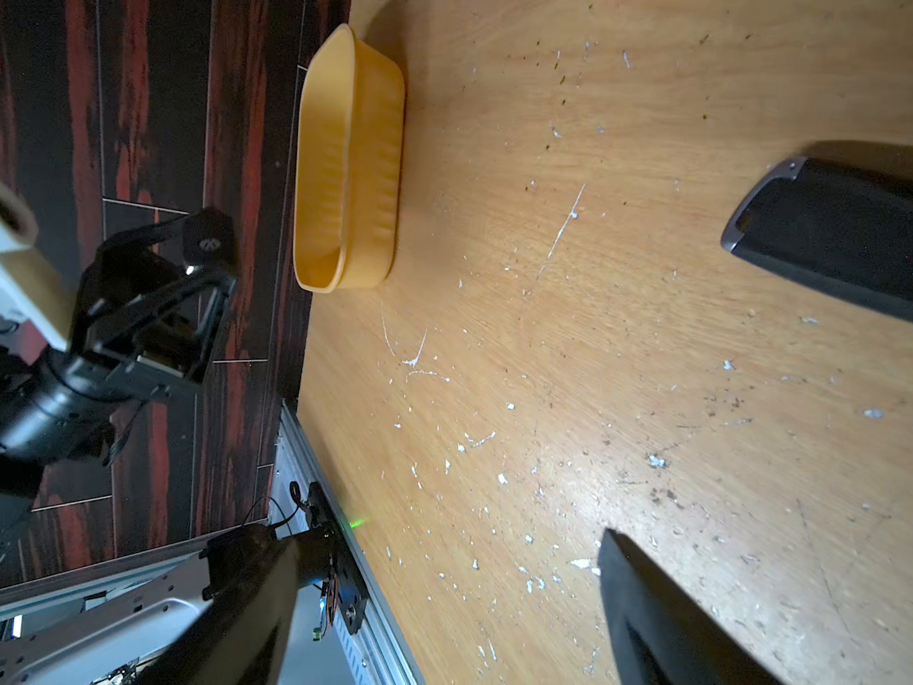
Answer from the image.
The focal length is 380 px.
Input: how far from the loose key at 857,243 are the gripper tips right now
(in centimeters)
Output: 16.9 cm
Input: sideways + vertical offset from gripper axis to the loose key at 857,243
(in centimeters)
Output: right 14.3 cm, up 5.7 cm
